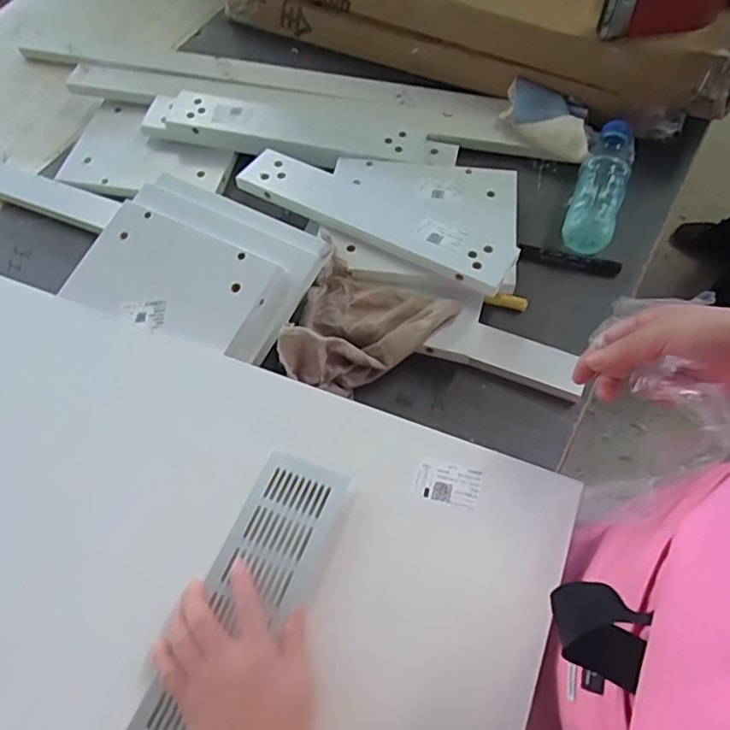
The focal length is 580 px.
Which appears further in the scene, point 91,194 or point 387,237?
point 91,194

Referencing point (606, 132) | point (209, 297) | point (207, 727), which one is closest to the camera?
point (207, 727)

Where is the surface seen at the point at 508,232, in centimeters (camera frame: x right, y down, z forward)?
(17.5, -16.2, 71.3)

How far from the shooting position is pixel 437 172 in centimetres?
77.8

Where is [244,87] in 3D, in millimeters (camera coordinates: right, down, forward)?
(-177, -407, 857)

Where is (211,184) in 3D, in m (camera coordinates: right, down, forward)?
(-0.217, -0.256, 0.827)

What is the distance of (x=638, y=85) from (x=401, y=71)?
0.347m

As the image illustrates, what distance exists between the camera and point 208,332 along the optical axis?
0.623 m

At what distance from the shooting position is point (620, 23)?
76.2cm

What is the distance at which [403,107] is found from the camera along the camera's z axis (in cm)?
85.6

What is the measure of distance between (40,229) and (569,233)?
0.706m

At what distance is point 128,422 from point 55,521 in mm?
113

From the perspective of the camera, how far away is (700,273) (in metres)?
1.466

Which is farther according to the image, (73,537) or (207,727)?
(73,537)

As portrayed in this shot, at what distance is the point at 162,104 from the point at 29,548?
0.631 m

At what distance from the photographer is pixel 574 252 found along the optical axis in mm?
733

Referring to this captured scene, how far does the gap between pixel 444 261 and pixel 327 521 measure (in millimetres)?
327

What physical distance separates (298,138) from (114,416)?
44.6cm

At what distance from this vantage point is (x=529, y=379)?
653 mm

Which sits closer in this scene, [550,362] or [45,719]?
[45,719]

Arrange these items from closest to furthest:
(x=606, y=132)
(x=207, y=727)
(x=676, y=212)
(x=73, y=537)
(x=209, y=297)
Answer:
1. (x=207, y=727)
2. (x=73, y=537)
3. (x=209, y=297)
4. (x=606, y=132)
5. (x=676, y=212)

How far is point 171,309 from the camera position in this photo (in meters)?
0.642

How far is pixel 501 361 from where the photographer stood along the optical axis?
65.6 centimetres
